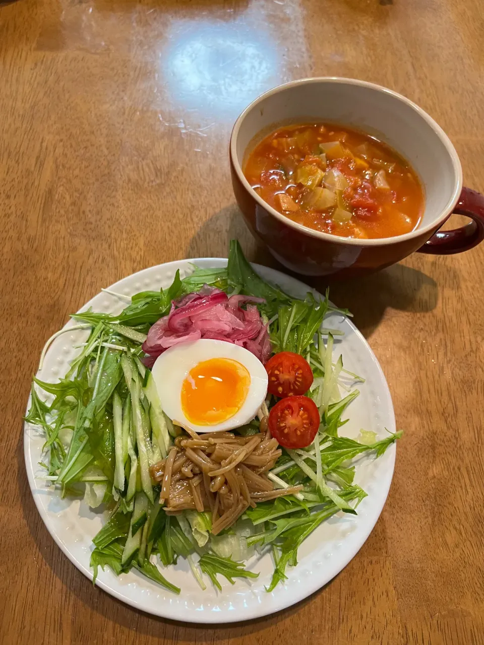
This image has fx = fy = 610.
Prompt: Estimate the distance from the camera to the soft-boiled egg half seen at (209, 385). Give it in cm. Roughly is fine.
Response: approx. 32 cm

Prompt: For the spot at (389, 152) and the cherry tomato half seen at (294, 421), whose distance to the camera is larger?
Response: the spot at (389, 152)

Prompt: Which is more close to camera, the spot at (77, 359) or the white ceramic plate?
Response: the white ceramic plate

